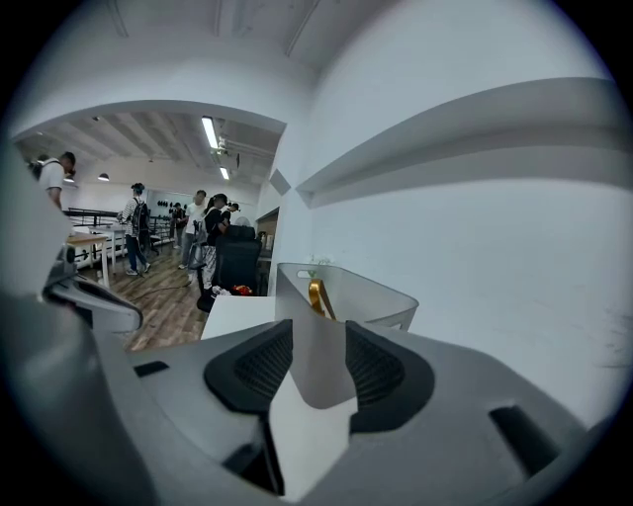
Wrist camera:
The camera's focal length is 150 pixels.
camera-nearest of the surface at (411,298) and the surface at (323,147) = The surface at (411,298).
camera-nearest of the surface at (313,111) and the surface at (389,210) = The surface at (389,210).
camera-nearest of the surface at (284,283) and the surface at (348,185) = The surface at (284,283).
distance camera to the surface at (358,172) = 73.4 cm.
the surface at (323,147) ↔ the surface at (411,298) distance = 88.1 cm.
